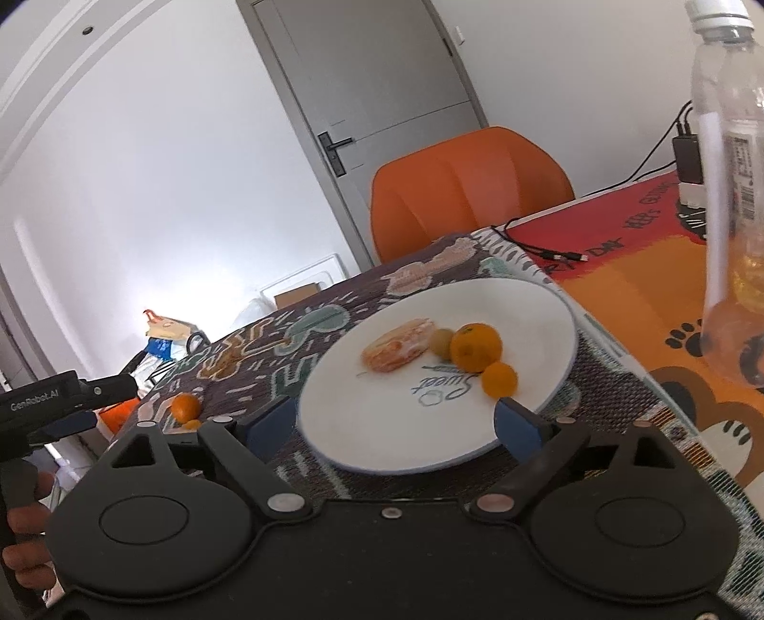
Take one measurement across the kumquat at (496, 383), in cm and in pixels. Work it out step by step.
True size ≈ 2.4 cm
Opposite edges: (486, 394), (512, 368)
Size in pixels = √((512 - 486)² + (394 - 368)²) = 37 px
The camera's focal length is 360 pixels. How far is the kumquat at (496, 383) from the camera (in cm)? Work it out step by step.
Depth = focal length · true size / size in pixels = 360 · 2.4 / 37 = 23.4 cm
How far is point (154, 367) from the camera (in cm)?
177.1
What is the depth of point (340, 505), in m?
0.06
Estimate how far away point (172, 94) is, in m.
1.34
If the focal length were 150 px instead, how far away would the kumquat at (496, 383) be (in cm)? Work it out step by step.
Depth = focal length · true size / size in pixels = 150 · 2.4 / 37 = 9.7 cm
